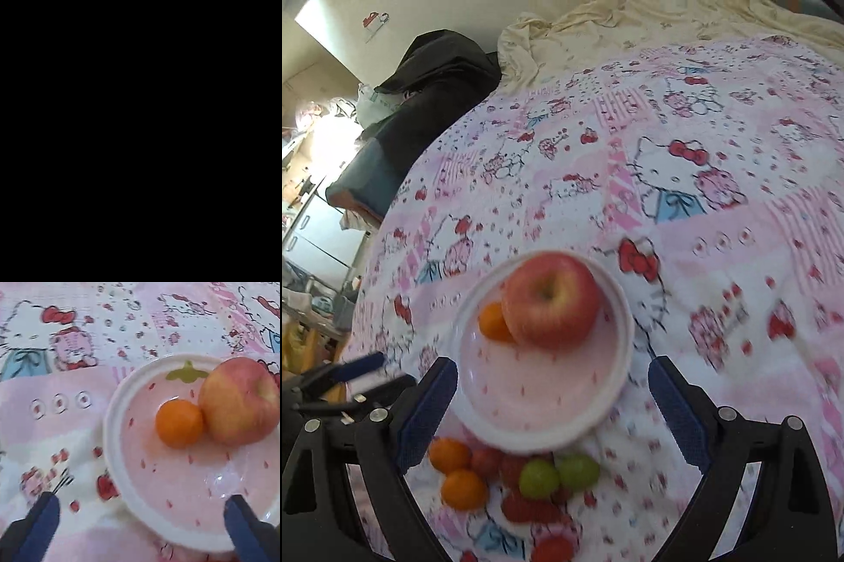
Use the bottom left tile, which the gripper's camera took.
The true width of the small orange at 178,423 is 4.3 centimeters.
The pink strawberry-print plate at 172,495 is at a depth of 21.7 centimeters.
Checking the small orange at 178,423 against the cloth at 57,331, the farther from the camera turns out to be the cloth.
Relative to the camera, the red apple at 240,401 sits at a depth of 19.1 centimeters.
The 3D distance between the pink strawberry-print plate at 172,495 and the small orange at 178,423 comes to 6.4 centimeters.
